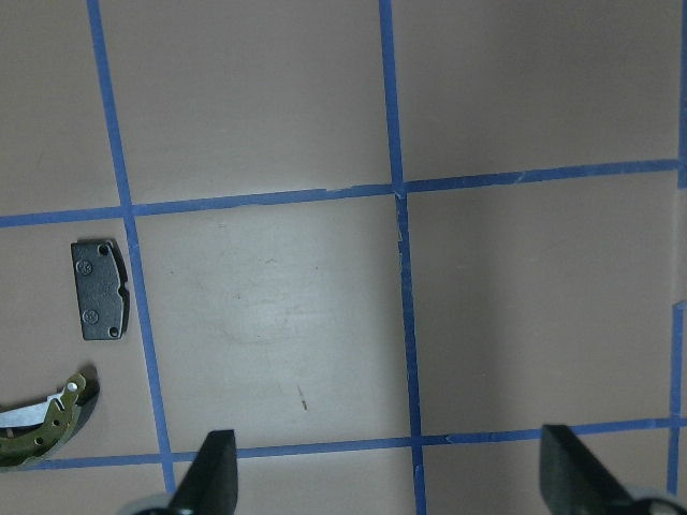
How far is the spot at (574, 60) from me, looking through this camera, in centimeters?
40.8 centimeters
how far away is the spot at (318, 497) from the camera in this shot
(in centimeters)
48.5 centimeters
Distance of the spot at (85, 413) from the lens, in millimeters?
461 millimeters
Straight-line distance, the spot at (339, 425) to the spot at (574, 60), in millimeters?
380 millimeters
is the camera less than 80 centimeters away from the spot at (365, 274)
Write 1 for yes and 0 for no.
1
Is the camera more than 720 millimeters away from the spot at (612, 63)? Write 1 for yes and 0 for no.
0
